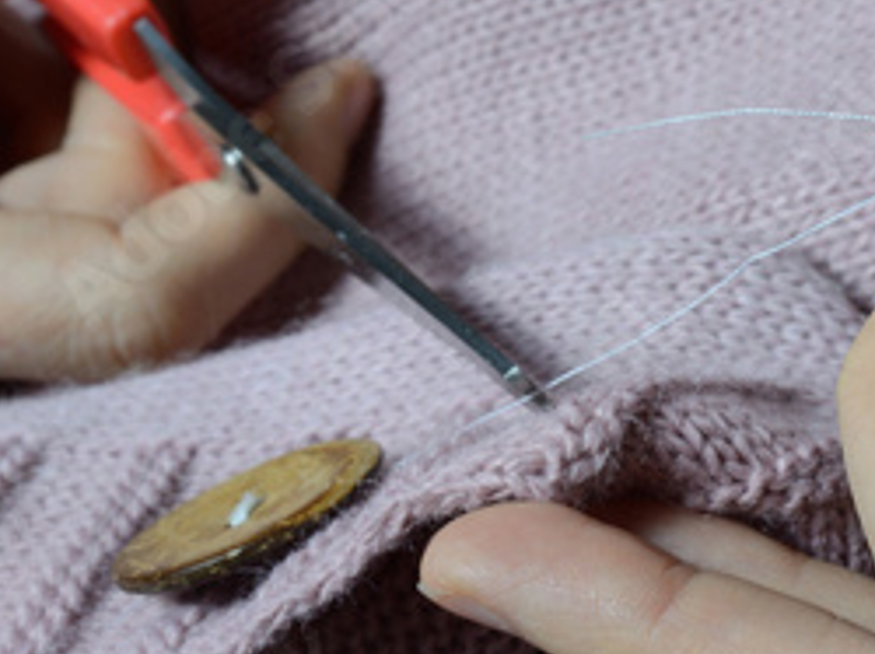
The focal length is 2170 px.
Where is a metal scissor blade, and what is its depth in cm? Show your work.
Location: (323, 215)
Edge pixels: (138, 36), (544, 403)
Size in the image = sqrt((544 - 138)^2 + (403 - 36)^2) = 547 px
Actual size ≈ 6.4 cm
Depth = focal length * actual size / size in the image = 2170 * 6.4 / 547 = 25.4 cm
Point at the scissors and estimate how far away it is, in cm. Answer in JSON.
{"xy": [173, 78], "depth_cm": 27.2}
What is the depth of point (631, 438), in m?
0.23
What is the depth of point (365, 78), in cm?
29.6
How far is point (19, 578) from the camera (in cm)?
23.9
